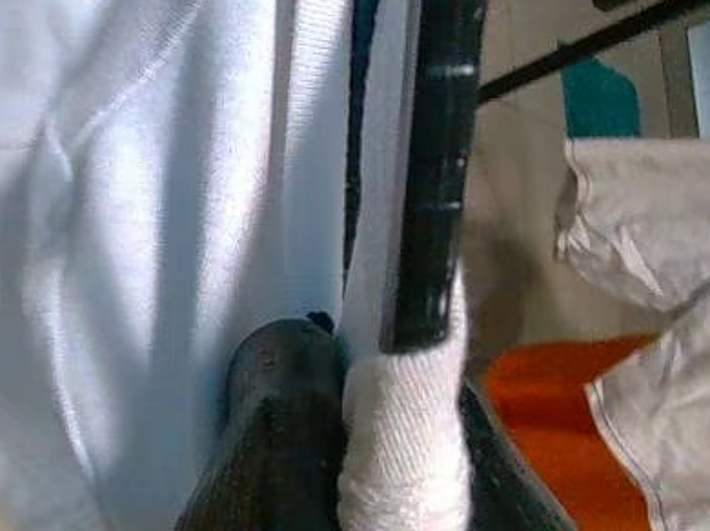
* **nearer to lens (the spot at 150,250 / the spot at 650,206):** the spot at 150,250
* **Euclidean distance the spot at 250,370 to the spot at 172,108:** 4.5 cm
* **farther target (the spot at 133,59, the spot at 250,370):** the spot at 133,59
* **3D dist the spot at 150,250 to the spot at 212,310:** 1.6 cm
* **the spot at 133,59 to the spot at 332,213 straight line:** 4.2 cm
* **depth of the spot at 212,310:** 9.8 cm
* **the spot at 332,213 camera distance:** 9.7 cm
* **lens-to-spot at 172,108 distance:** 10.7 cm
